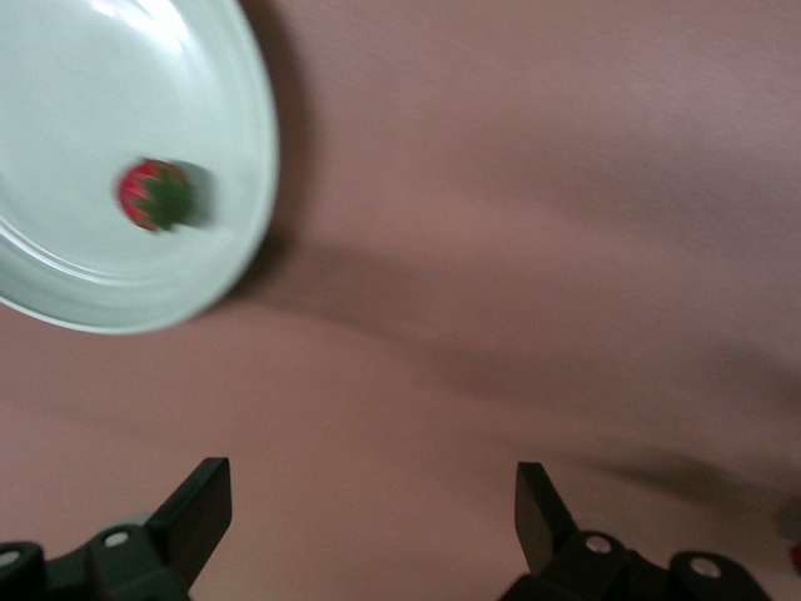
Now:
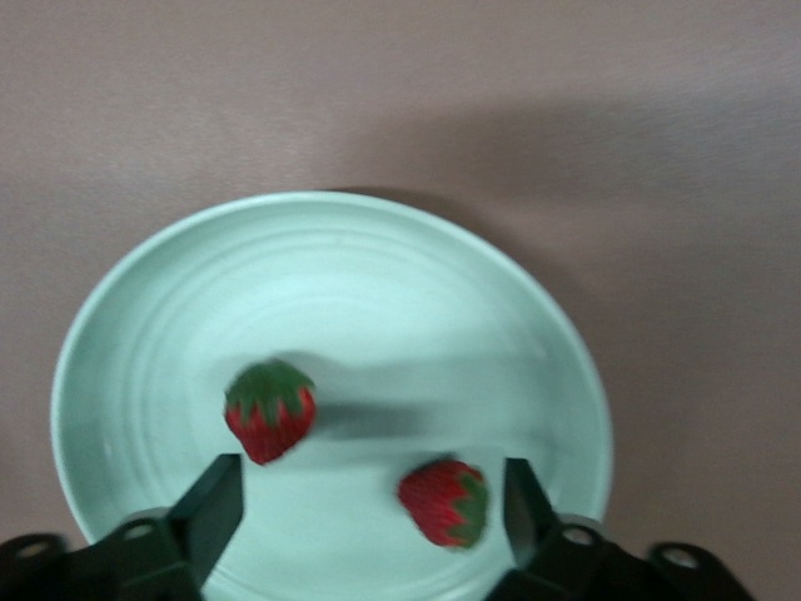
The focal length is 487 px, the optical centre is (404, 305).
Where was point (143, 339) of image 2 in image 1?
out of view
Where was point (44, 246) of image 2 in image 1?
out of view
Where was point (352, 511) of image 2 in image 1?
[81, 188]
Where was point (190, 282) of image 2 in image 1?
out of view
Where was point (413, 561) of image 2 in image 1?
[125, 250]
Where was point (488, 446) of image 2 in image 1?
[197, 161]
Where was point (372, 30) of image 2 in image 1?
out of view
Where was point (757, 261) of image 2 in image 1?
[446, 69]
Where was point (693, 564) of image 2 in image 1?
on the gripper
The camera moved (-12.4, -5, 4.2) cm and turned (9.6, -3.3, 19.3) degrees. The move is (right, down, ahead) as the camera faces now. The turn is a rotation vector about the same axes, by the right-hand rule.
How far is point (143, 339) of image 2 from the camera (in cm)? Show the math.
In image 1: out of view, so can't triangulate
Estimated depth ~ 17.5 cm
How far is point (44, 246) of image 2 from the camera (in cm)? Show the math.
In image 1: out of view, so can't triangulate
Estimated depth ~ 18.0 cm
